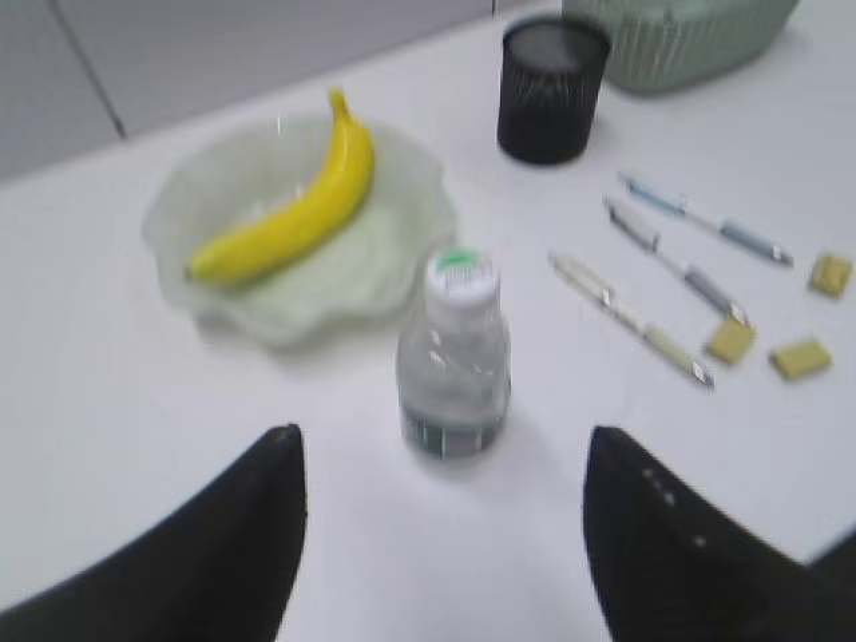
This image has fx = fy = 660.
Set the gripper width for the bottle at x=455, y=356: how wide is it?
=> It's about 5.4 cm across.
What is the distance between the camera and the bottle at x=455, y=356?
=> Around 29.4 cm.
